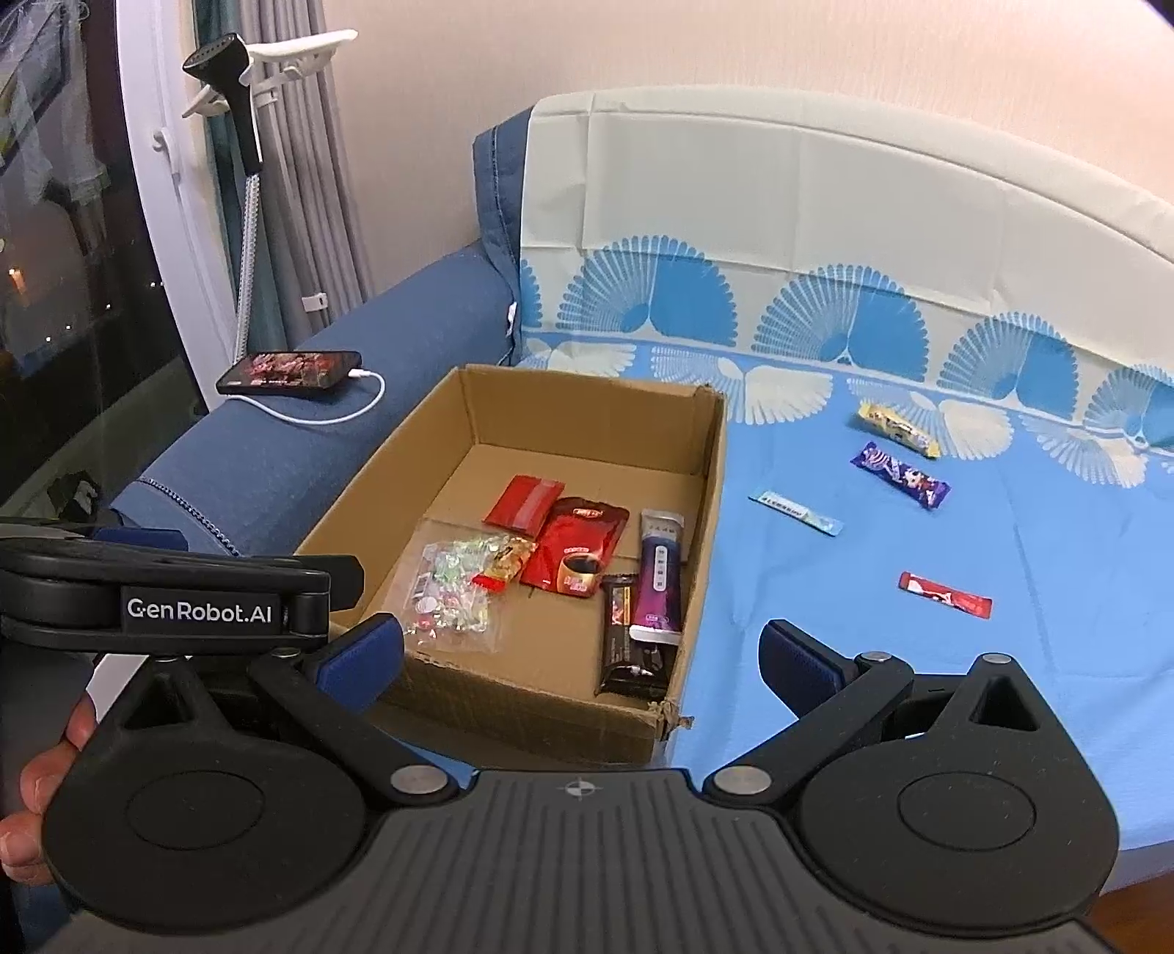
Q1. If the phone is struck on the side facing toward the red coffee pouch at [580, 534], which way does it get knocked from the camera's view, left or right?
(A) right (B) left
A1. B

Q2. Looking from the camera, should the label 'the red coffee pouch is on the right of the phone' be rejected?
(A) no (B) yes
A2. A

